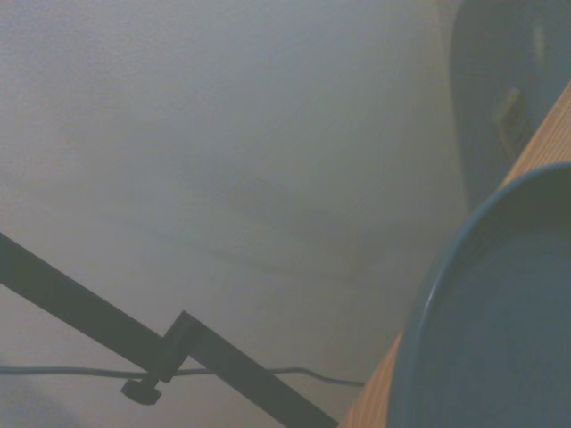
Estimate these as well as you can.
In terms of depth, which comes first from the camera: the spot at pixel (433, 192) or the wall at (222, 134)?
the wall at (222, 134)

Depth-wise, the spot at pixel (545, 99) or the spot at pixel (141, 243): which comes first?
the spot at pixel (141, 243)

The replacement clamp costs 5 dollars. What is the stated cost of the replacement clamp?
The stated cost of the replacement clamp is 5 dollars.

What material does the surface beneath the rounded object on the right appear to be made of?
It appears to be made of wood or a wood-like material.

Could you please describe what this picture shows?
The picture shows a tilted view of a pale wall-like surface with a dark bar bearing a small knob and a thin cable at the lower left, and a rounded blue-grey object by a wood-grained edge on the right.

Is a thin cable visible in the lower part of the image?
Yes, a thin cable is visible in the lower part of the image.

